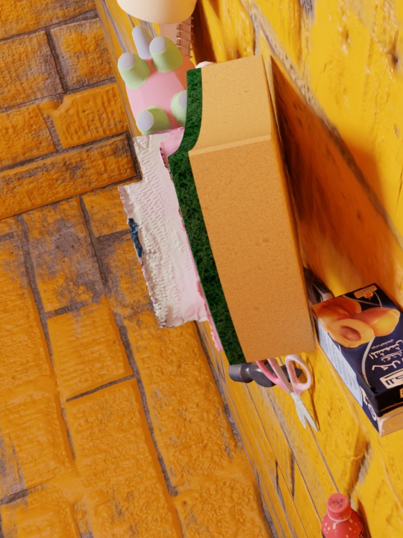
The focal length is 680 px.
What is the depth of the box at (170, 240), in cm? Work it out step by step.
Edge pixels: (176, 128), (217, 349)
Physical size ≈ 23.5 cm
Size in pixels = sqrt((217 - 176)^2 + (349 - 128)^2) = 225 px
Distance = focal length * physical size / size in pixels = 680 * 23.5 / 225 = 71.0 cm
